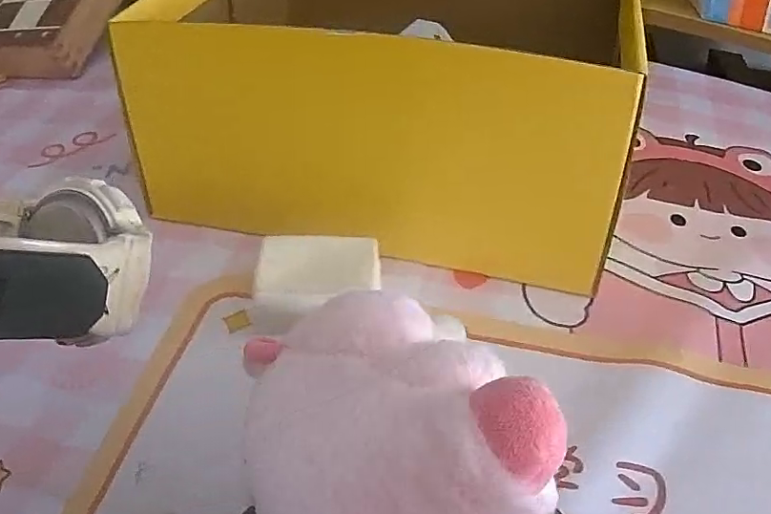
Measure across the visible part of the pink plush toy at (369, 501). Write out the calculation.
Physical size ≈ 5.3 cm
Edge pixels: (253, 503), (556, 500)
Apparent size = sqrt((556 - 253)^2 + (503 - 500)^2) = 303 px
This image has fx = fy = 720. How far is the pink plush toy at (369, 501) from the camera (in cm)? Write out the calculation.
Distance from the camera = focal length * physical size / apparent size = 720 * 5.3 / 303 = 12.6 cm
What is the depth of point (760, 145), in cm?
44.1
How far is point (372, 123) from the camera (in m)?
0.29
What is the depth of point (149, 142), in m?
0.33
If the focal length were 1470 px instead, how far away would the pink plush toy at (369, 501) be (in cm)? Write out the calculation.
Distance from the camera = focal length * physical size / apparent size = 1470 * 5.3 / 303 = 25.7 cm
